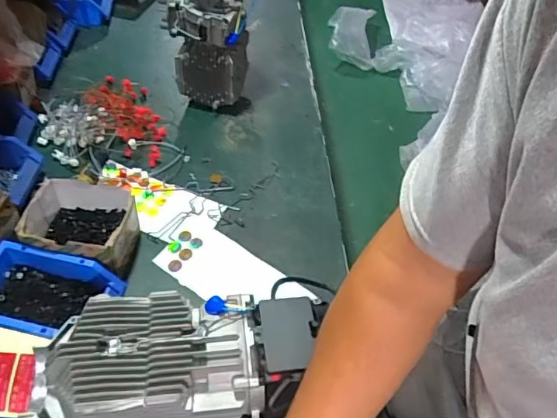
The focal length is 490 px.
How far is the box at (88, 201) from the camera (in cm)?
75.1
